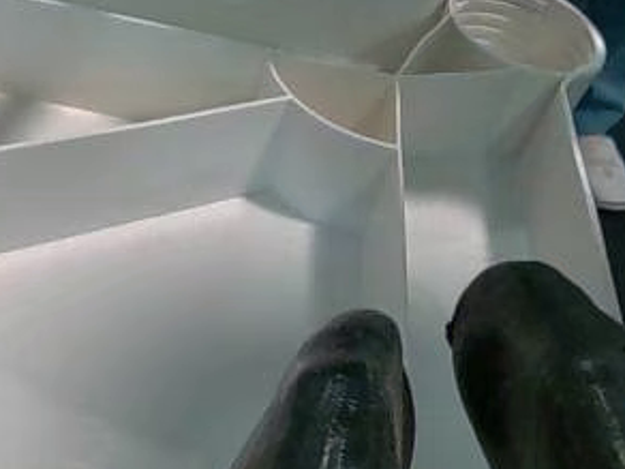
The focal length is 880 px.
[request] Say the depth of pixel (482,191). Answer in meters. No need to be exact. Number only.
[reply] 0.27
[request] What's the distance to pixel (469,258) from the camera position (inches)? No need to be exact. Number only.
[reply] 10
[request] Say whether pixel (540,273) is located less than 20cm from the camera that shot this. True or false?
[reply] true
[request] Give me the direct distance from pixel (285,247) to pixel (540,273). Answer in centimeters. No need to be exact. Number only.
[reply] 15
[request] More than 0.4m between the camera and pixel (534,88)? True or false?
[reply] false
